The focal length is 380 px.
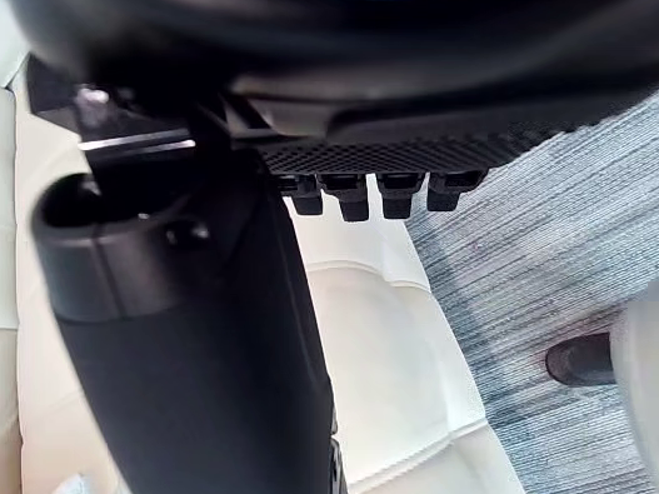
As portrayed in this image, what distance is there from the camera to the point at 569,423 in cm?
54.9

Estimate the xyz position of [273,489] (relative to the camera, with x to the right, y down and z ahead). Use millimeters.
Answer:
(-9, 41, 63)

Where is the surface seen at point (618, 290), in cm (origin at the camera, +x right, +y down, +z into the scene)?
(43.5, 6.6, 53.5)

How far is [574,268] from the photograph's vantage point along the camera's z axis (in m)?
0.578

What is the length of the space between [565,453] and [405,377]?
1.421 feet

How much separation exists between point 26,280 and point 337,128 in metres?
0.784

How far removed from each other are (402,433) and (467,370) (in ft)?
0.279

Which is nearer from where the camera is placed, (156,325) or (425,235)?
(156,325)

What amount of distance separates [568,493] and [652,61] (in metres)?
0.713

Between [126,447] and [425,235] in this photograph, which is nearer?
[126,447]

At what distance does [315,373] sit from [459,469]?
0.923ft

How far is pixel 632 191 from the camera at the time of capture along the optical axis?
54.8cm

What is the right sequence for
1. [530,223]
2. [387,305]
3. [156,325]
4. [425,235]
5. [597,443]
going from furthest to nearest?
[425,235] > [530,223] > [597,443] > [387,305] > [156,325]

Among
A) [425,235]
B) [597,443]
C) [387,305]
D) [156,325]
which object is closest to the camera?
[156,325]

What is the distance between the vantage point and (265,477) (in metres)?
0.061

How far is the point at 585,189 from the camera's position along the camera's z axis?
0.589 m

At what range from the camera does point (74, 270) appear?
0.048 meters

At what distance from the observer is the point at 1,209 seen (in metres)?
0.730

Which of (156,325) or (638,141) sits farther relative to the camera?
(638,141)

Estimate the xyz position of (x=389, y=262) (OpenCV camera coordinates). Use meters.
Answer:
(0.059, 0.015, 0.364)

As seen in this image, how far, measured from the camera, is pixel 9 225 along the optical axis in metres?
0.718

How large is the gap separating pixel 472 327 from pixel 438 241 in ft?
0.583

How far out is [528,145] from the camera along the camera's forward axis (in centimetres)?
6.9
